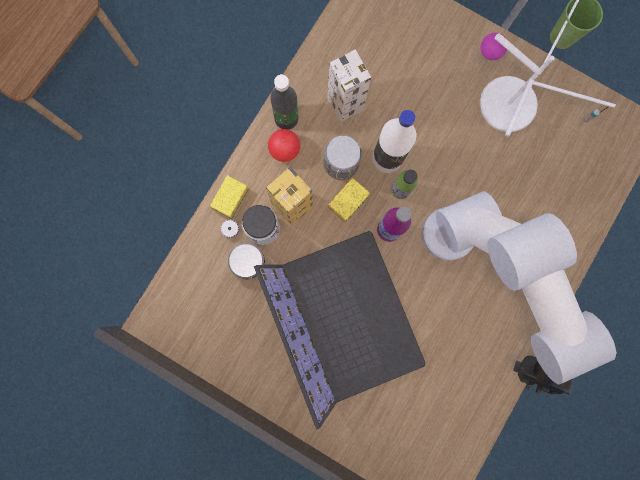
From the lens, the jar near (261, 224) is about 4.2 ft away.
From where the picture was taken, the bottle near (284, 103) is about 4.1 ft away.
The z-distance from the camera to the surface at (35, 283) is 7.3 ft.
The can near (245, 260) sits 4.4 ft from the camera.
